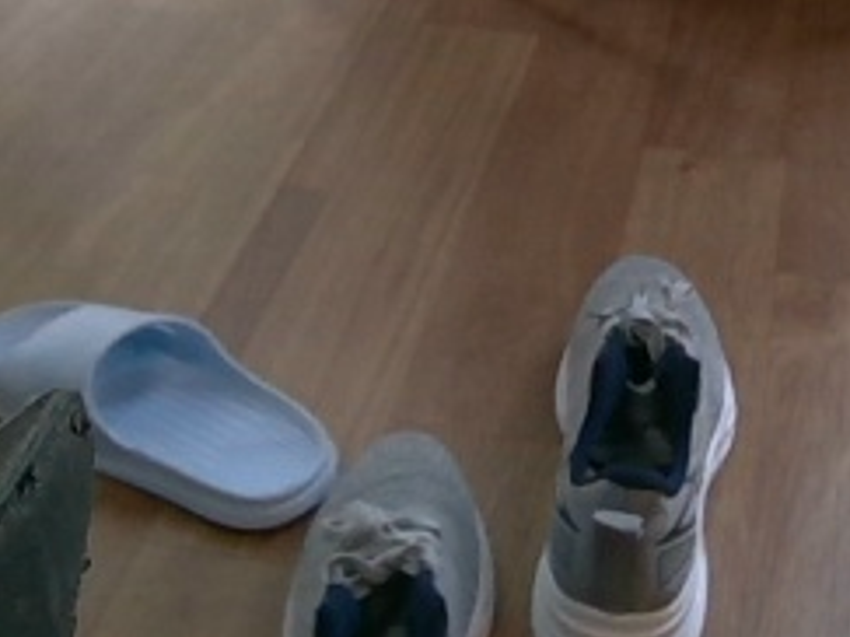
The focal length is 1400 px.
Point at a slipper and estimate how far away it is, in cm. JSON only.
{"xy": [187, 425], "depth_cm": 76.1}
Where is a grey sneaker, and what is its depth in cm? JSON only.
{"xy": [390, 607], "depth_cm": 51.8}
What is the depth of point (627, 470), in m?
0.635
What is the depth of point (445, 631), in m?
0.530
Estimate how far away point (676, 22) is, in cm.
120.1
